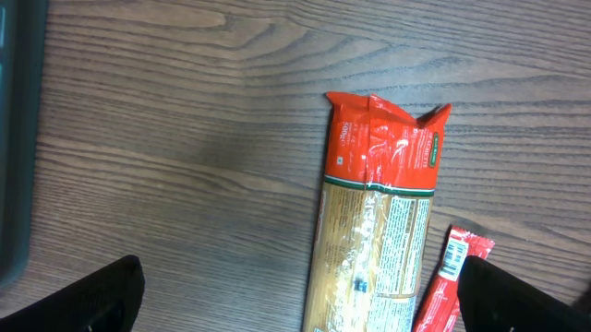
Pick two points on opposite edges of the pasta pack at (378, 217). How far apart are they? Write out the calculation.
Real size ≈ 8.1 cm
Endpoints: (319, 211), (429, 223)
Size in pixels = √((429 - 319)² + (223 - 211)²) = 111 px
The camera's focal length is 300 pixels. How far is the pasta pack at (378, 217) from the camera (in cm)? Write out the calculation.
Depth = focal length × real size / size in pixels = 300 × 8.1 / 111 = 21.9 cm
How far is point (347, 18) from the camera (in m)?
0.231
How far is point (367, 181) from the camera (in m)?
0.209
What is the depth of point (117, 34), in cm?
23.7
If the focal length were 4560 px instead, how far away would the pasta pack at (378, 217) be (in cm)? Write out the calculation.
Depth = focal length × real size / size in pixels = 4560 × 8.1 / 111 = 332.8 cm
